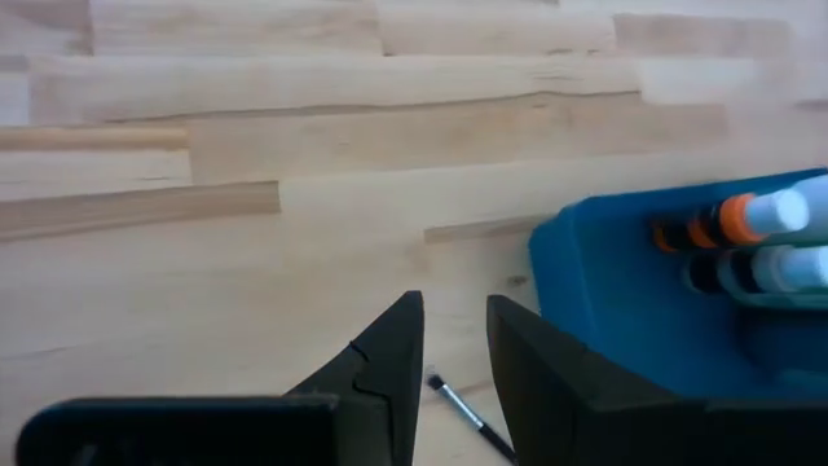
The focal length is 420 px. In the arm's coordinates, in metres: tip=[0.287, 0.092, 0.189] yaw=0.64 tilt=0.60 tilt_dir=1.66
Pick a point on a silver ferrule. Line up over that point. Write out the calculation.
Silver ferrule: at (446, 392)
Spot straight below the gripper: (341, 304)
Offset right in the picture ~ 0.073 m
Offset up in the picture ~ -0.061 m
Picture right, in the arm's axes = (cos(yaw), sin(yaw)) = (cos(0.64), sin(0.64)) = (0.802, 0.597)
Picture up, in the arm's axes = (-sin(yaw), cos(yaw)) = (-0.597, 0.802)
Move = offset right * picture right + offset up * picture up = 0.073 * (0.802, 0.597) + (-0.061) * (-0.597, 0.802) = (0.095, -0.005) m
Goal = tip + move = (0.287, 0.092) + (0.095, -0.005) = (0.382, 0.087) m
Distance to move = sqrt(0.095**2 + (-0.005)**2) = 0.095 m
Lined up before moving (within 0.02 m)? 0.095 >= 0.02, so no
